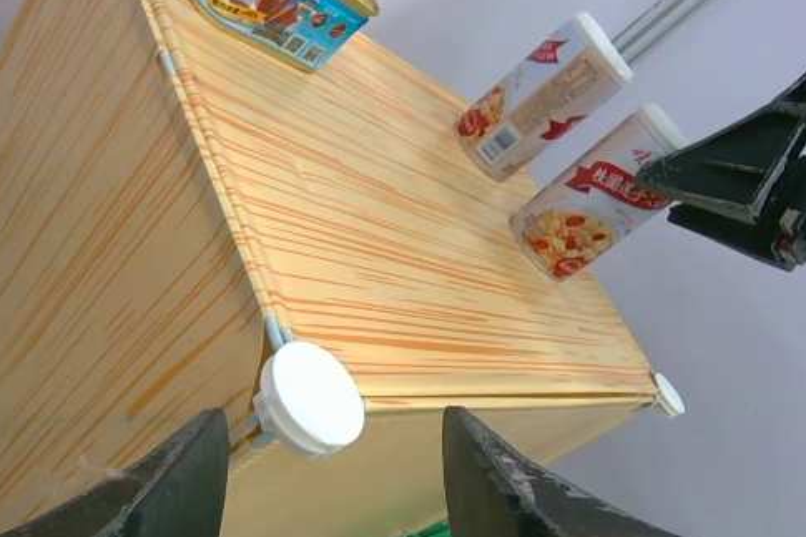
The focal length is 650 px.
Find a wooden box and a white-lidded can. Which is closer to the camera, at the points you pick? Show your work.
Wooden box: at (150, 187), depth ≈ 26.0 cm
White-lidded can: at (574, 70), depth ≈ 46.2 cm
Depths: 26.0 < 46.2
Closer: wooden box
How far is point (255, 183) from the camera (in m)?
0.26
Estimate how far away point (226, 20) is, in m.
0.31
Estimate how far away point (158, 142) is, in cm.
25.8
